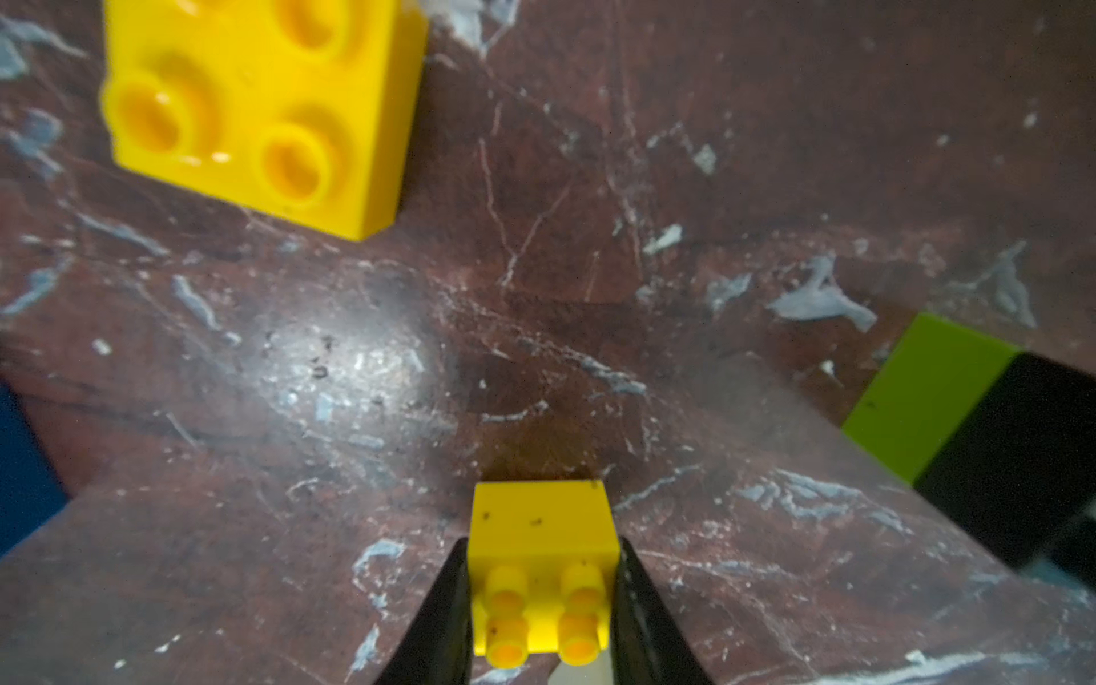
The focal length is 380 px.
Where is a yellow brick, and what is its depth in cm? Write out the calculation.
Pixel: (542, 540)
Endpoints: (469, 576), (614, 572)
Apparent size = sqrt((614 - 469)^2 + (576 - 572)^2) = 145 px
Actual size ≈ 3.1 cm
Depth = focal length * actual size / apparent size = 380 * 3.1 / 145 = 8.1 cm
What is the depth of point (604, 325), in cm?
8.4
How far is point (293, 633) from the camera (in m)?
0.115
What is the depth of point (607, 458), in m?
0.098
